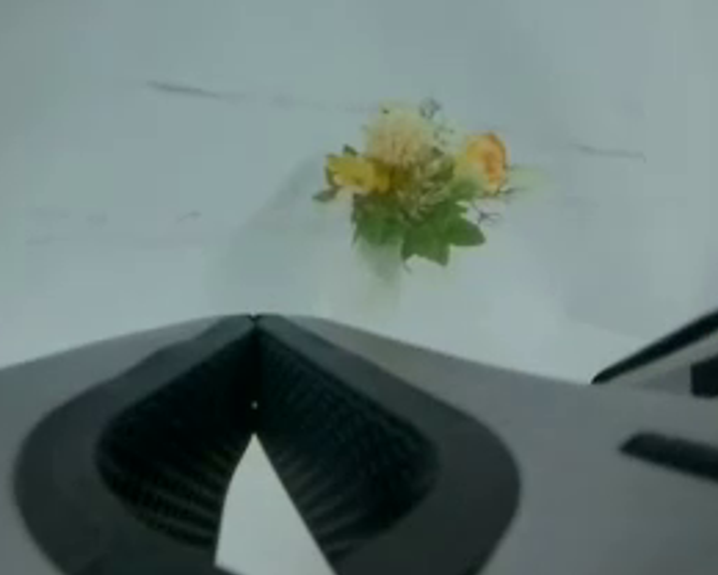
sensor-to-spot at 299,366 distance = 10.5 centimetres
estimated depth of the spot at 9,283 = 31.1 centimetres
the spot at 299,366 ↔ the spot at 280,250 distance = 35.0 centimetres
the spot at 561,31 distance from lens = 59.5 centimetres
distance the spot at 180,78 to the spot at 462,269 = 43.7 centimetres
